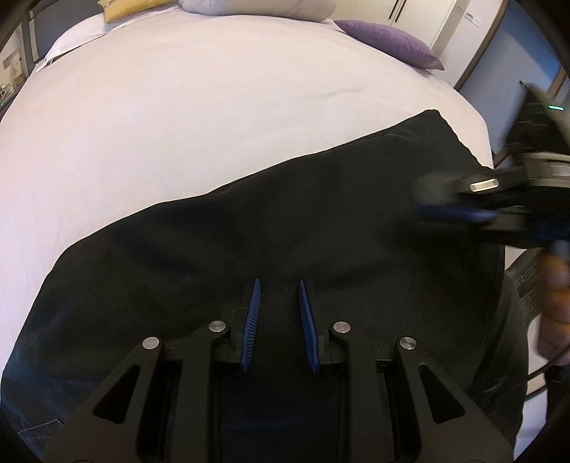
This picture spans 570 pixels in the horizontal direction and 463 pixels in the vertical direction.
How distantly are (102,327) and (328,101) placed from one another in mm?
349

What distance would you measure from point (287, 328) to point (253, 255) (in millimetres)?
51

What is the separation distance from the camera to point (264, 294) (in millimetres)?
131

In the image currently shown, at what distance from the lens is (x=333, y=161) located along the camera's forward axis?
0.177 metres

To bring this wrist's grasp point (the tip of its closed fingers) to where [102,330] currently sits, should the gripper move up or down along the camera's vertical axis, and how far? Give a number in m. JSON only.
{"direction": "down", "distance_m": 0.035}

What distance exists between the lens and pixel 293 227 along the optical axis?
0.501ft

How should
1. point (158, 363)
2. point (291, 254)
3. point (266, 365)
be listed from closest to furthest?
point (158, 363), point (266, 365), point (291, 254)

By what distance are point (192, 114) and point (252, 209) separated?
0.489 ft

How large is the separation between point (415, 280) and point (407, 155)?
12.5cm

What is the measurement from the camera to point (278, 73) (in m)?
0.280

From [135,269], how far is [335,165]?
0.175m

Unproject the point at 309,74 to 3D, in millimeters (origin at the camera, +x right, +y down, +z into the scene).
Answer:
(48, -260, 298)

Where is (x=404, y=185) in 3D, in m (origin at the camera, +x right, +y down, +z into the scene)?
(0.111, -0.041, 0.173)

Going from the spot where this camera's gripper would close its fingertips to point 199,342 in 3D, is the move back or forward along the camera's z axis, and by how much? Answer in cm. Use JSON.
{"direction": "back", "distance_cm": 5.9}

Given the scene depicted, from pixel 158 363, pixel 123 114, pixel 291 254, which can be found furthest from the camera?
pixel 123 114

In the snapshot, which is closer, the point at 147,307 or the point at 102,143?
the point at 147,307

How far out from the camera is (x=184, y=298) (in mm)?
126

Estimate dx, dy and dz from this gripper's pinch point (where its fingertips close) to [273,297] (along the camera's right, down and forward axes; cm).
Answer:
(-0.4, 0.6, 0.0)

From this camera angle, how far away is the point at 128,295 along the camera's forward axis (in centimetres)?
12.2

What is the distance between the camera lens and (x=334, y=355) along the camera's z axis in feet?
0.230

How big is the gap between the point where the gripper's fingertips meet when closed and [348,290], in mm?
47

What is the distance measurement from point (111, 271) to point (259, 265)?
0.369 feet

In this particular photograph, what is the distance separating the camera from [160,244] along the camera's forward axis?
13.7 centimetres

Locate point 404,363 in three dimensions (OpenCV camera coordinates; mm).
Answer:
(42, 45, 56)

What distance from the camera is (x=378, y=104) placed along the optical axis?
0.297m

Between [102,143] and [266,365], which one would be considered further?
[102,143]

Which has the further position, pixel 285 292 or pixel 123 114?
pixel 123 114
